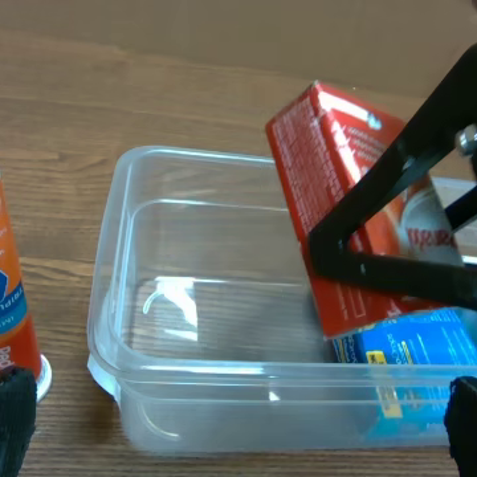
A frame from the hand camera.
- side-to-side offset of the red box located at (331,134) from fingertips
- I'd say 3.2 cm right.
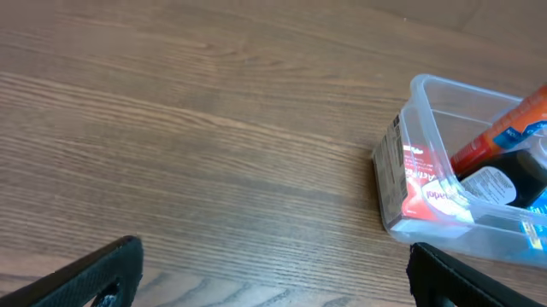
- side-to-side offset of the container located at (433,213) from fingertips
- I'd say 12.5 cm right.
